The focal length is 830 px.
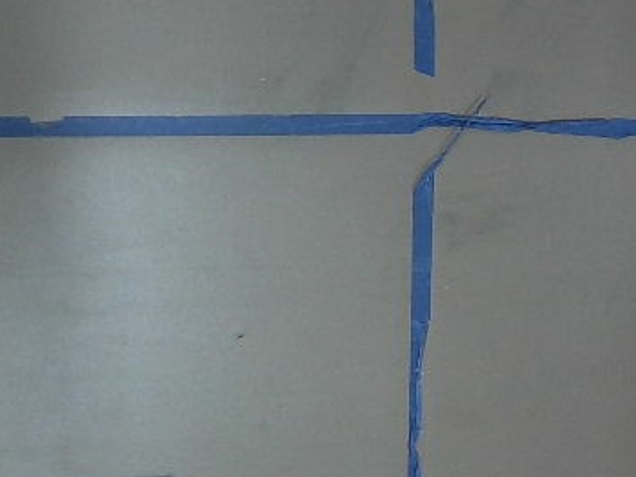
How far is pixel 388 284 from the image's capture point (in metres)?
0.418

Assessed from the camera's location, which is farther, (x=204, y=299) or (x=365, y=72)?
(x=204, y=299)

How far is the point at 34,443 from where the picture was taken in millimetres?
452

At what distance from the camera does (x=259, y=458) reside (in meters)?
0.449

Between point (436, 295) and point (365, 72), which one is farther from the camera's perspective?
point (436, 295)

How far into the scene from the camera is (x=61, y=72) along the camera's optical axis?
0.396 metres

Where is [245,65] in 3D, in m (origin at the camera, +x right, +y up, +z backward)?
(-0.034, 0.082, -0.390)

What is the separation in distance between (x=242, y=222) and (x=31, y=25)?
0.442 ft

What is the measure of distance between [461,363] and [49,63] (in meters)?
0.251

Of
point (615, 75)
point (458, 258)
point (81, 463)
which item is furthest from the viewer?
point (81, 463)

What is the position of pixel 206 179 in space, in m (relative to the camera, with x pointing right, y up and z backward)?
(-0.054, 0.029, -0.407)

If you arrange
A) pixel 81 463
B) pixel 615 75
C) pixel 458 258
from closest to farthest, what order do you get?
1. pixel 615 75
2. pixel 458 258
3. pixel 81 463

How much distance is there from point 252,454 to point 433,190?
0.561ft

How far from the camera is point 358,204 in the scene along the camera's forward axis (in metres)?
0.407

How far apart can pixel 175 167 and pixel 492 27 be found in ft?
0.542

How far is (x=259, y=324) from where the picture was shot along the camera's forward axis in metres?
0.427

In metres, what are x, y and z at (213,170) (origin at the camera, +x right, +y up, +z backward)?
(-0.051, 0.033, -0.406)

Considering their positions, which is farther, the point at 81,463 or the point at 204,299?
the point at 81,463

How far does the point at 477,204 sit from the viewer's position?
404mm

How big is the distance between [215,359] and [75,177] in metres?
0.115

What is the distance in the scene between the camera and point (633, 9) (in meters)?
0.375

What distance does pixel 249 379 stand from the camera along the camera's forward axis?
43.6 cm

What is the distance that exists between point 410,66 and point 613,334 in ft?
0.566
